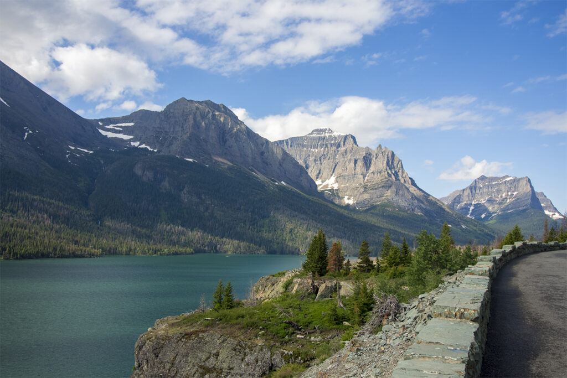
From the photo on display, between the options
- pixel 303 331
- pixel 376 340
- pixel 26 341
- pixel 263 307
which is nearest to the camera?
pixel 376 340

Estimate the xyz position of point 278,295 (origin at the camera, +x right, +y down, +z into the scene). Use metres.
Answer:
(-0.73, 14.75, 49.00)

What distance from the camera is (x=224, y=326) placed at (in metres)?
37.1

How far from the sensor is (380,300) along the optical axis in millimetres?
18000

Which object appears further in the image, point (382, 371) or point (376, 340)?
point (376, 340)

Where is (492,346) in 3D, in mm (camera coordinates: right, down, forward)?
(5672, 4268, 9633)

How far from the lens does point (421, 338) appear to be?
26.4 feet

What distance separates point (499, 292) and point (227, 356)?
26.3m

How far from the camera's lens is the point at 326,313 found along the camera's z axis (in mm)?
33438

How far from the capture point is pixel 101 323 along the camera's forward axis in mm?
64438

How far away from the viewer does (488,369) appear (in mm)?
8312

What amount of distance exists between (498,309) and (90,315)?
7613cm

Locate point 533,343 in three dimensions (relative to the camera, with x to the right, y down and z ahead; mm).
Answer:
(6856, 4237, 9734)

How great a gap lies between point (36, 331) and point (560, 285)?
7177 cm

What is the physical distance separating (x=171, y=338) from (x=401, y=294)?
26560mm

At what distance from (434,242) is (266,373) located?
2035cm

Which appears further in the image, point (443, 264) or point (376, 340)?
point (443, 264)

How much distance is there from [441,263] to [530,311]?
74.6 ft

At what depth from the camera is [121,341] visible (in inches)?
2178

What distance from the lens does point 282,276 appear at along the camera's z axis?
55.8 m

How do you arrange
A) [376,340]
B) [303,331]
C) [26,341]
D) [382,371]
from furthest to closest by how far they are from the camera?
1. [26,341]
2. [303,331]
3. [376,340]
4. [382,371]

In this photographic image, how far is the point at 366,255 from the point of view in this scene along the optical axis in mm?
58281

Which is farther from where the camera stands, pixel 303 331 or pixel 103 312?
pixel 103 312
